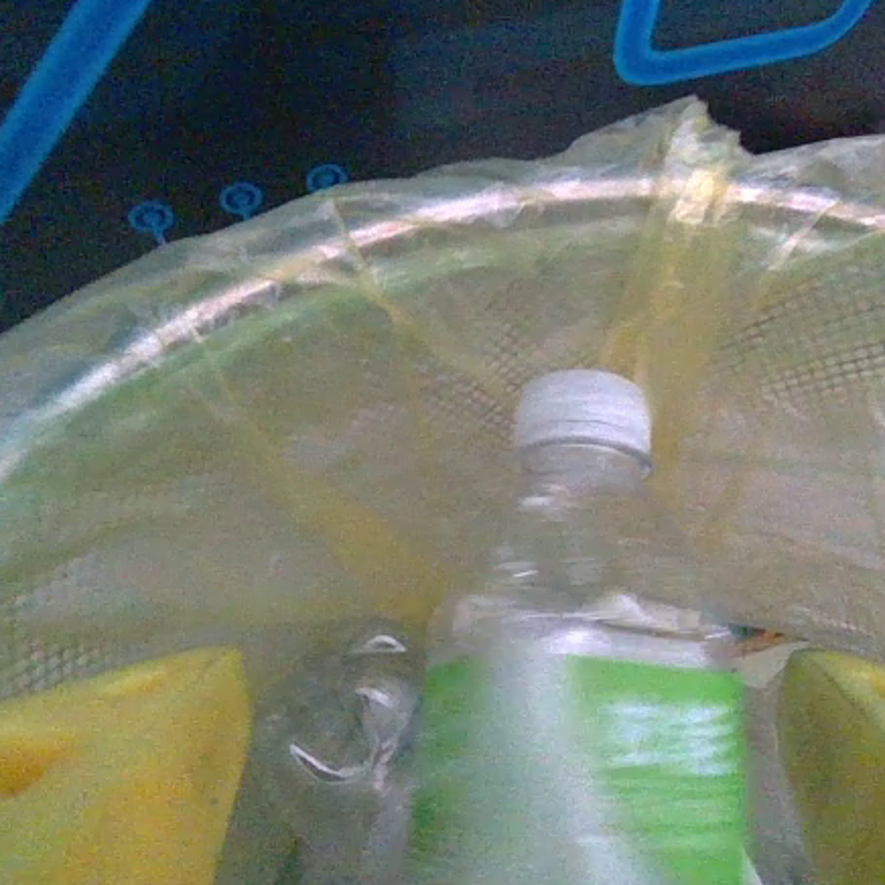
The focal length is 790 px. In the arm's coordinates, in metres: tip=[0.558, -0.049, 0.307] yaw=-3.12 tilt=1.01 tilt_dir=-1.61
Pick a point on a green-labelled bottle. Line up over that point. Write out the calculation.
Green-labelled bottle: pixel (583, 707)
Going straight down, the gripper lands at: (500, 714)
Offset right in the image ≈ 0.012 m
Offset up in the image ≈ 0.001 m
Image right, in the arm's axes = (cos(yaw), sin(yaw)) = (cos(-3.12), sin(-3.12)) = (-1.000, -0.022)
Image up, in the arm's axes = (-sin(yaw), cos(yaw)) = (0.022, -1.000)
Move = offset right × image right + offset up × image up = 0.012 × (-1.000, -0.022) + 0.001 × (0.022, -1.000) = (-0.012, -0.001) m
Goal = tip + move = (0.558, -0.049) + (-0.012, -0.001) = (0.546, -0.050) m
Length of the move = √((-0.012)² + (-0.001)²) = 0.012 m
Lined up before moving (within 0.02 m)? 0.012 < 0.02, so yes
